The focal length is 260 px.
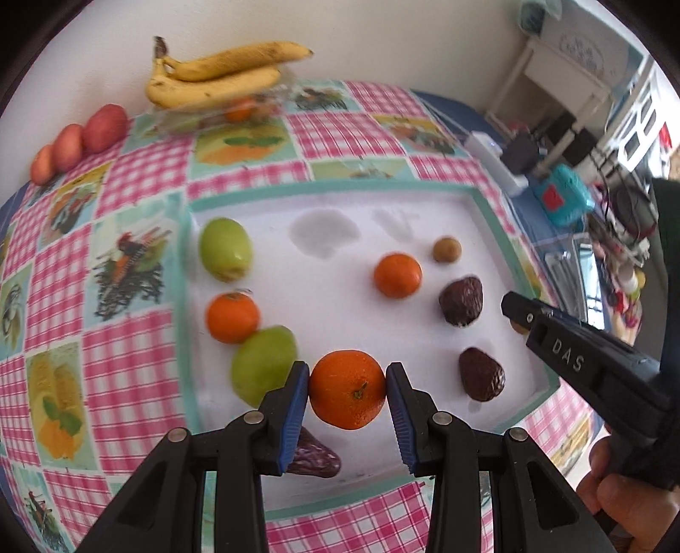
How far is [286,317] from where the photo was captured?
180 mm

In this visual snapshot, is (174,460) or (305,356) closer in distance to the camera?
(174,460)

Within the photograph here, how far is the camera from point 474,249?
0.789ft

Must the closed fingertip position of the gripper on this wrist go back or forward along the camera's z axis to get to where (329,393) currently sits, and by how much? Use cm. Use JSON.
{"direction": "back", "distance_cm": 2.5}

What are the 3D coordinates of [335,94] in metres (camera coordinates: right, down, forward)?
(-0.014, -0.324, 0.320)

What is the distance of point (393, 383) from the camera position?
0.10 metres

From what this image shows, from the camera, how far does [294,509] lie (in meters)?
0.12

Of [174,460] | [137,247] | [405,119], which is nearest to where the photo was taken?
[174,460]

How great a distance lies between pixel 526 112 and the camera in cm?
44.2

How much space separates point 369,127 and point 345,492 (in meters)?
0.38

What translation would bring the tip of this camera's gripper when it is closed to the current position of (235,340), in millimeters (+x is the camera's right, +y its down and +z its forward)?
(-65, -10, 16)

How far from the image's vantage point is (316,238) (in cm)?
20.9

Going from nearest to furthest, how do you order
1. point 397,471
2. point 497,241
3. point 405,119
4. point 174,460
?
point 174,460 → point 397,471 → point 497,241 → point 405,119

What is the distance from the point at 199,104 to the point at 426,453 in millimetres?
338

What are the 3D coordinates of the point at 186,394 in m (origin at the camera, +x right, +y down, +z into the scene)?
(-0.095, 0.057, 0.129)

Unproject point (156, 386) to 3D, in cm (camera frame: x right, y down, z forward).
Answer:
(-13.5, 6.2, 14.4)

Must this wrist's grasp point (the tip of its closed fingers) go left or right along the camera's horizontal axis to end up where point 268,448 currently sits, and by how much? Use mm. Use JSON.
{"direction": "left", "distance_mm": 22}

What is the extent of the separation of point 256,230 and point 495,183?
314mm

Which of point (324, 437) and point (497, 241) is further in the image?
point (497, 241)

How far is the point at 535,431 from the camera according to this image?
0.597 ft

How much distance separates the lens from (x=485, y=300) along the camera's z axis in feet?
0.72

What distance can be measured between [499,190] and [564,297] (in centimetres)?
16.9

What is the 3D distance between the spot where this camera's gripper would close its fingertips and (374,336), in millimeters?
61

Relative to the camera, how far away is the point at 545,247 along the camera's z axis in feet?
0.92

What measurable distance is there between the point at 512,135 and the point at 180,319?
66.5cm

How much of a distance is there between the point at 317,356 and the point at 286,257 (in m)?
0.08

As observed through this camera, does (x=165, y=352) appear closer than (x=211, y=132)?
Yes
